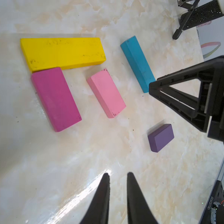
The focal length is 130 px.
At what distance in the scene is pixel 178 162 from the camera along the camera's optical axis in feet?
0.911

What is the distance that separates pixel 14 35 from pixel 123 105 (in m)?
0.140

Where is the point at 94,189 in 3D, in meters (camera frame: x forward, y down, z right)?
(0.165, 0.093, -0.021)

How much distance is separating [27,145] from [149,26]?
0.935ft

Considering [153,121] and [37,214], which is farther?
[153,121]

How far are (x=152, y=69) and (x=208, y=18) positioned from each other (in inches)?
7.94

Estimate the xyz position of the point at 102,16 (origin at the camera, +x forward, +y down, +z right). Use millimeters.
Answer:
(190, -137, -14)

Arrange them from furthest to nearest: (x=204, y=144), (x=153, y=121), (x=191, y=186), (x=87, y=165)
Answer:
(x=204, y=144)
(x=191, y=186)
(x=153, y=121)
(x=87, y=165)

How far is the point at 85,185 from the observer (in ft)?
0.522

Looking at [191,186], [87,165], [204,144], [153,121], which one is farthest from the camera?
[204,144]

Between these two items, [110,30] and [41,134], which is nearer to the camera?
[41,134]

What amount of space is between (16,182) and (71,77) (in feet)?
0.373

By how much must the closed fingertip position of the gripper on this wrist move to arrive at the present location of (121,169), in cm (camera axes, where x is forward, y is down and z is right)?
(9.4, 3.2, 0.9)

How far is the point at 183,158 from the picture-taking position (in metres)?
0.291

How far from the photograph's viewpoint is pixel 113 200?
0.587ft

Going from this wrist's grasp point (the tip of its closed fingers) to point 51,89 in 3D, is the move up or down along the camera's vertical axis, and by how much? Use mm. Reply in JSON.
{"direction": "up", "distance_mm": 71}

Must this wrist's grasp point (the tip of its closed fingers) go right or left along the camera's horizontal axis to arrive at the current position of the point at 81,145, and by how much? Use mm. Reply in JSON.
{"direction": "left", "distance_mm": 43}

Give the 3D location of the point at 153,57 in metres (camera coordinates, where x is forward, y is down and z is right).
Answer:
(0.255, -0.107, 0.088)

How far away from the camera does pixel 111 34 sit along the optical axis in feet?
0.648

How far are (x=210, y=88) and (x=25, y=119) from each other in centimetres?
18.1

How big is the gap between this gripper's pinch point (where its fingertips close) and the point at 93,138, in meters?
0.080

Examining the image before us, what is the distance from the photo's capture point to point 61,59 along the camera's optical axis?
13.8 cm

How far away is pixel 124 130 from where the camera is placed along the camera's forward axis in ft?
0.651

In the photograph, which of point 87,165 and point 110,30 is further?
point 110,30

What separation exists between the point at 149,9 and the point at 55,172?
0.323 m

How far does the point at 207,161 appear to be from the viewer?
365 mm

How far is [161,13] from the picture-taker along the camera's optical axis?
0.931 ft
